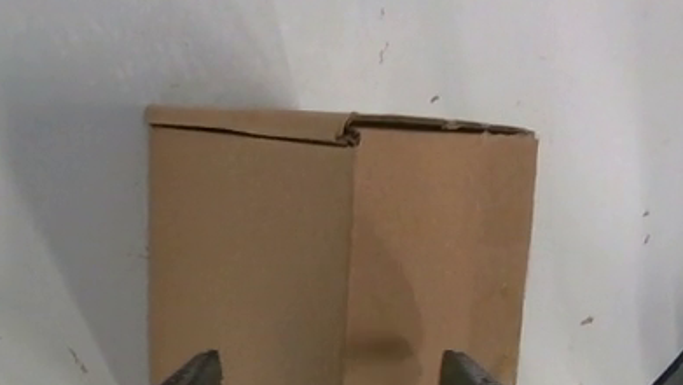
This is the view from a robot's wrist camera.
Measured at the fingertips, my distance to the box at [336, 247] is 0.023 meters.
